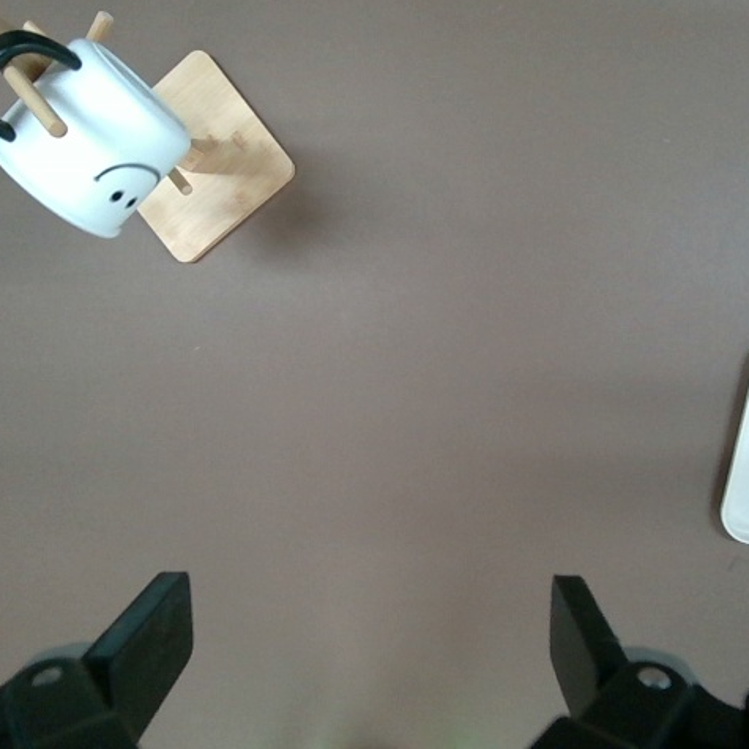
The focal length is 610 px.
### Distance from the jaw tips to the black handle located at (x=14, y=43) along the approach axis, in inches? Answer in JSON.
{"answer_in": 7.2}

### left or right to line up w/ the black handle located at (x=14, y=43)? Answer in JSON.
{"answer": "left"}

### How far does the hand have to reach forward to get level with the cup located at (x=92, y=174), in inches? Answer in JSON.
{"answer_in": 8.6}

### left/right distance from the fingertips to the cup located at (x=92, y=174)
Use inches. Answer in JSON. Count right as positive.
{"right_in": -7.2}

